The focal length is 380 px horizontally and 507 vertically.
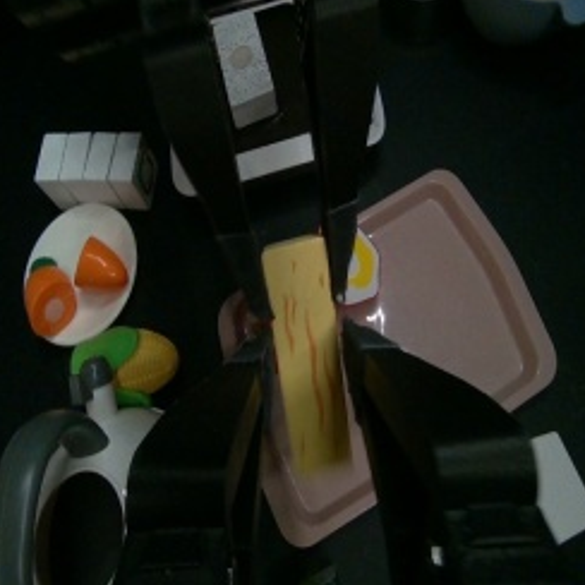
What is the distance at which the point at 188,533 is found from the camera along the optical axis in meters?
0.070

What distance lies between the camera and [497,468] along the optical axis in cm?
7.1

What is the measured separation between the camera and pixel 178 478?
0.232 feet

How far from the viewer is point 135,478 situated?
71mm

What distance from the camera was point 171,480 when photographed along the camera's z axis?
7.1cm

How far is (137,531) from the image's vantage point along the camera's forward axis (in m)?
0.070
